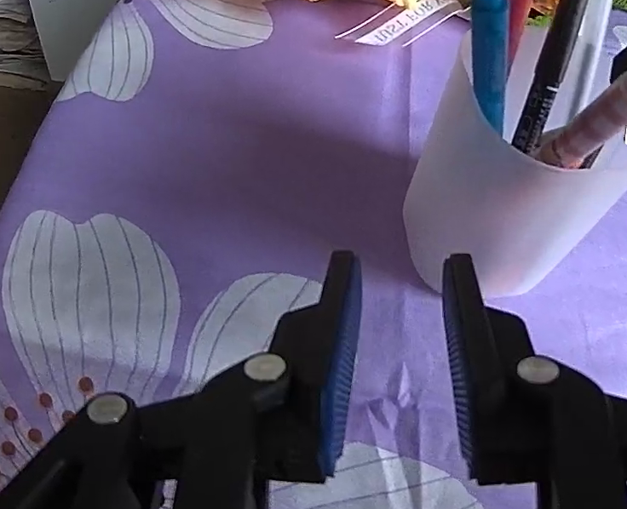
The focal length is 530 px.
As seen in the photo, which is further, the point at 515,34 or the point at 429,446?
the point at 429,446

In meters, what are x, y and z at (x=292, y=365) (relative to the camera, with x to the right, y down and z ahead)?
(-0.004, 0.019, 0.089)

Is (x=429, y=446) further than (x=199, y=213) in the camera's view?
No

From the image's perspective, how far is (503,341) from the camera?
0.301 feet

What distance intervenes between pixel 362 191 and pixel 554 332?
107 millimetres

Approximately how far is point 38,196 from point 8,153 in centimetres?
76.8

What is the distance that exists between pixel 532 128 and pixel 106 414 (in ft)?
0.53

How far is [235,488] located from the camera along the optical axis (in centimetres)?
6.4

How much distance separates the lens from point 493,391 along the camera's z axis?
79 millimetres

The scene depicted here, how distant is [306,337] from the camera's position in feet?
0.32

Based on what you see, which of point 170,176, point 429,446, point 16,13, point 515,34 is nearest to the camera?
point 515,34

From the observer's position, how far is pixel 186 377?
0.19 meters

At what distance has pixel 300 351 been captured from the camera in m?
0.09

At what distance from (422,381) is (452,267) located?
0.308 ft

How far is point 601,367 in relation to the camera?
20.1cm

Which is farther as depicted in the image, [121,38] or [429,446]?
[121,38]

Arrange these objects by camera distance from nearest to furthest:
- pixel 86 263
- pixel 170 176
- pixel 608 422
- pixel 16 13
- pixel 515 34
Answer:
pixel 608 422 → pixel 515 34 → pixel 86 263 → pixel 170 176 → pixel 16 13

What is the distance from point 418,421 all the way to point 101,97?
0.21 metres

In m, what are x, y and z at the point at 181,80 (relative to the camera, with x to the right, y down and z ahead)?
(-0.073, -0.089, 0.263)

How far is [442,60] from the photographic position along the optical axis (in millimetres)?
287

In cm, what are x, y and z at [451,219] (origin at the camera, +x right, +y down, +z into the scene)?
(4.8, -1.2, 17.8)

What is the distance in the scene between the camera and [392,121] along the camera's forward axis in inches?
10.25

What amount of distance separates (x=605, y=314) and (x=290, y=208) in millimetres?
152
